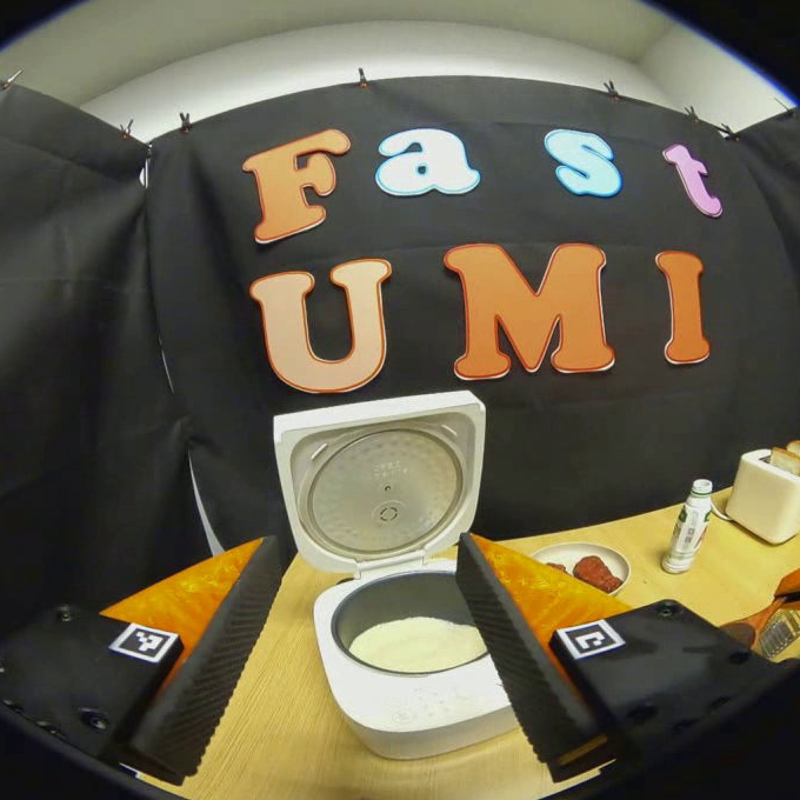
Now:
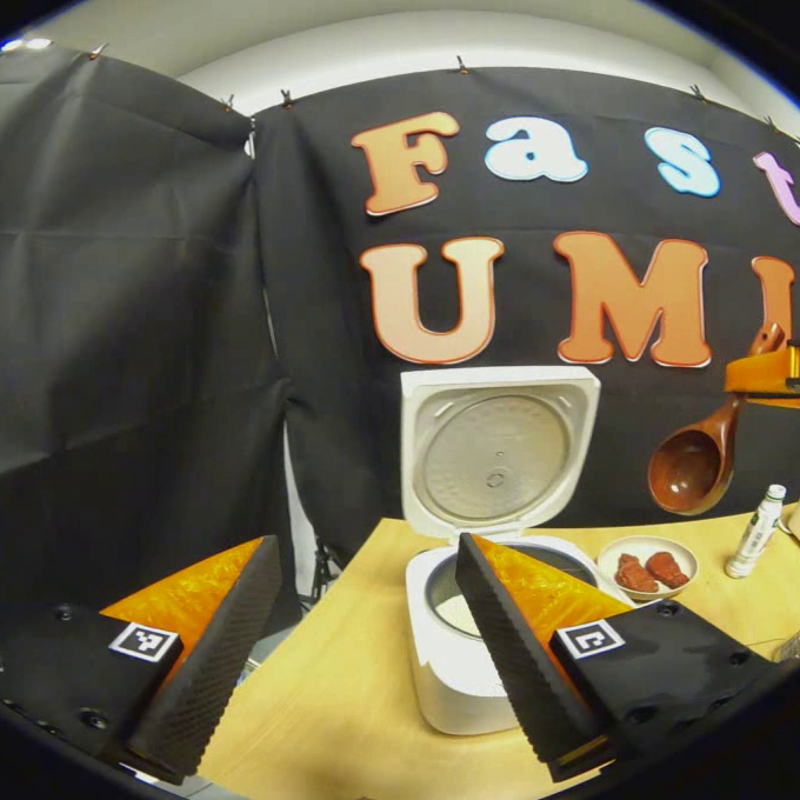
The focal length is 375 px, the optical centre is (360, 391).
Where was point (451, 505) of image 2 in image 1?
[347, 541]
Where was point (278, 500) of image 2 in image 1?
[196, 539]
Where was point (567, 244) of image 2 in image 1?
[458, 258]
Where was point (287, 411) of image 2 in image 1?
[190, 450]
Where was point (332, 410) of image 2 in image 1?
[234, 444]
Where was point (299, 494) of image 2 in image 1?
[215, 532]
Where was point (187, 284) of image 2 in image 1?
[77, 326]
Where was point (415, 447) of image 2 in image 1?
[296, 490]
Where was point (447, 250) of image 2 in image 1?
[335, 274]
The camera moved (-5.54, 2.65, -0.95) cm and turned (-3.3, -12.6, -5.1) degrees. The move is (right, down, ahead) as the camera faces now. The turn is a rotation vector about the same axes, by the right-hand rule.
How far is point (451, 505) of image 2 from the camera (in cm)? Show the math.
Match in image 1: (347, 541)
Lens distortion: too large to triangulate
Depth ≈ 47.7 cm
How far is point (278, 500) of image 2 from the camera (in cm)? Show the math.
Match in image 1: (196, 539)
Lens distortion: too large to triangulate
Depth ≈ 105.9 cm
